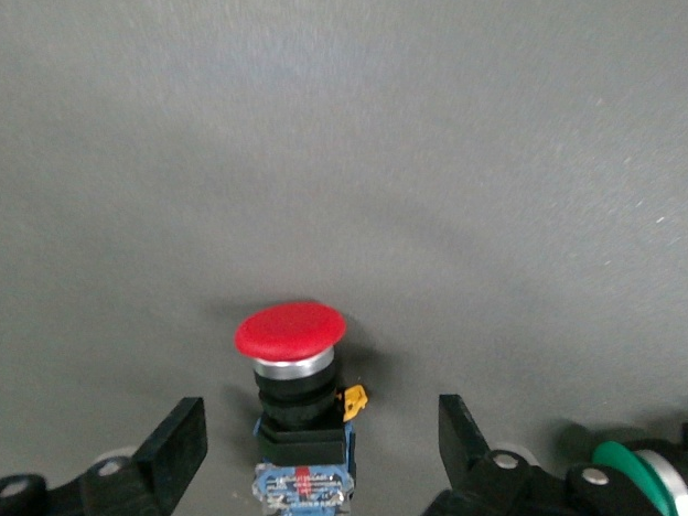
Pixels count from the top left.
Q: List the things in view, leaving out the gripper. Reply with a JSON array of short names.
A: ["red push button", "green push button", "grey surface"]
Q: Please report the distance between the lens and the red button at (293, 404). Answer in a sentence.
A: As far as I can tell, the red button at (293, 404) is 139 millimetres from the camera.
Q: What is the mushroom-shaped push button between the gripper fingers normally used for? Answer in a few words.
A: Stopping a machine
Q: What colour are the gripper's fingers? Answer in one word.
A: Black
